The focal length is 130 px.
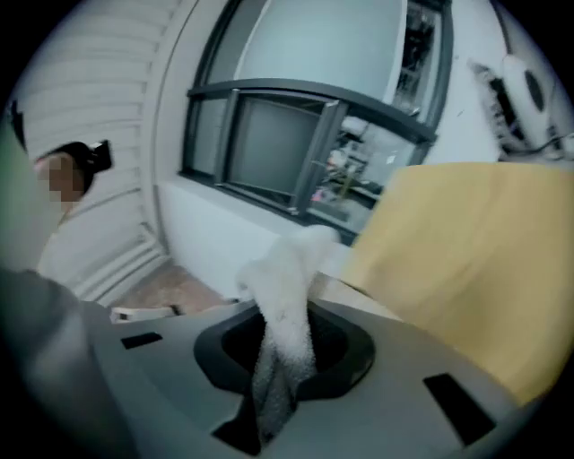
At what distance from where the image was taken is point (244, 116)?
96.0cm

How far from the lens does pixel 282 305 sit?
0.270ft

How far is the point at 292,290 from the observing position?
0.089 metres

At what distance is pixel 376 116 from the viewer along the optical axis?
0.608 meters

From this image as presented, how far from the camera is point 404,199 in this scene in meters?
0.249

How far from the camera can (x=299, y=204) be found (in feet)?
3.385

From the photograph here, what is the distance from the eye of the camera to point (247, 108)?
3.040 ft

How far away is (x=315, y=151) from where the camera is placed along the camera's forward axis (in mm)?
825

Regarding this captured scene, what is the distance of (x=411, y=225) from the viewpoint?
21.0cm

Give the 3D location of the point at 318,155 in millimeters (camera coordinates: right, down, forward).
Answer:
(209, -505, 836)
